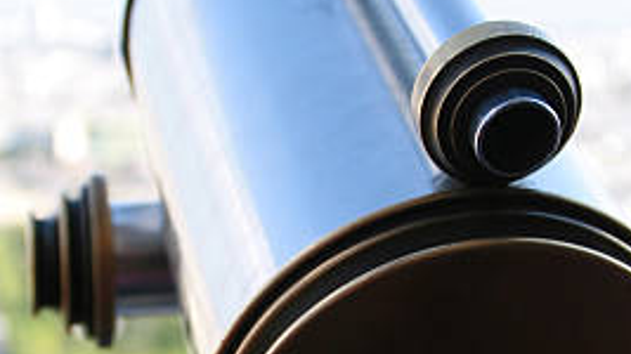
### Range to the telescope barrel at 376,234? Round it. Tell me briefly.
Roughly 0.76 m.

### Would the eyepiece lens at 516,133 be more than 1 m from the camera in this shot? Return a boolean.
False

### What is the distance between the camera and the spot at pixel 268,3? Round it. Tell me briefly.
Somewhere near 0.93 m.

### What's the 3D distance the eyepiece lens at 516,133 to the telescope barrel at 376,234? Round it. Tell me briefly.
About 0.06 m, straight-line.

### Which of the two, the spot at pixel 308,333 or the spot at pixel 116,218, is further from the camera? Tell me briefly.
The spot at pixel 116,218.

